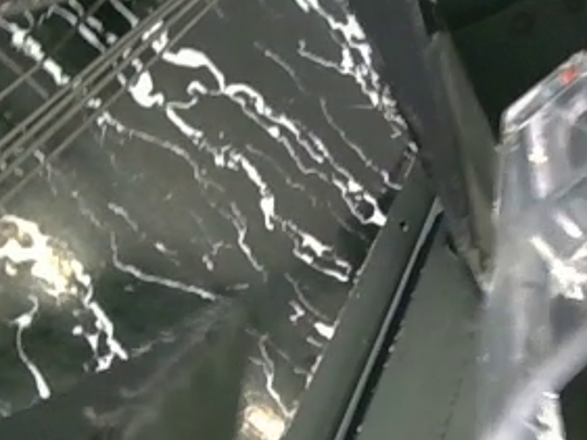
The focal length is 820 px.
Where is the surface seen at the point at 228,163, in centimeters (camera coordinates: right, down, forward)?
(-3.8, -3.5, 51.2)

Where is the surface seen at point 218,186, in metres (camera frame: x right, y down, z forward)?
(-0.044, -0.020, 0.500)

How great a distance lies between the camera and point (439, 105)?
0.588ft

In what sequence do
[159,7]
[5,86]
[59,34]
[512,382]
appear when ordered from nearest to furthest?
1. [512,382]
2. [5,86]
3. [59,34]
4. [159,7]

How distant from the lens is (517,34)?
0.213 m

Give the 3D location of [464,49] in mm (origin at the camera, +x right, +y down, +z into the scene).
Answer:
(47, -47, 220)

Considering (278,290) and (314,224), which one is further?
(314,224)

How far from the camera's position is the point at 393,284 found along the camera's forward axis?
22.04 inches

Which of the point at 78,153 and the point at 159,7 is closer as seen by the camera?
the point at 78,153

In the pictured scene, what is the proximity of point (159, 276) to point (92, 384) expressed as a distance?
35.0cm

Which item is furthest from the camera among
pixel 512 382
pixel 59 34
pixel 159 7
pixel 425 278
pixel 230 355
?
pixel 425 278

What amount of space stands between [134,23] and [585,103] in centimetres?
41.2

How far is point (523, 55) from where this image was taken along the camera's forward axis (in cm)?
21.4

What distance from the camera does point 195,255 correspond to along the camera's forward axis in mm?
472

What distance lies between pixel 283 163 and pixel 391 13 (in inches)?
13.59

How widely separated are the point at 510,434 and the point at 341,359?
41.5 centimetres

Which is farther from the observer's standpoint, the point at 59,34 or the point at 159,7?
the point at 159,7

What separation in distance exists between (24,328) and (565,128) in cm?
32.3

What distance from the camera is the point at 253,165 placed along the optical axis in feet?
1.717

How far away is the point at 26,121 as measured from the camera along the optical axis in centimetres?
44.1

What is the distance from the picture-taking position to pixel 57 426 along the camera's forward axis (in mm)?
91

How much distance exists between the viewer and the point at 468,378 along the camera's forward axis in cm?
56.3

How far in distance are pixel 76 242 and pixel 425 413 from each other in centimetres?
24.6
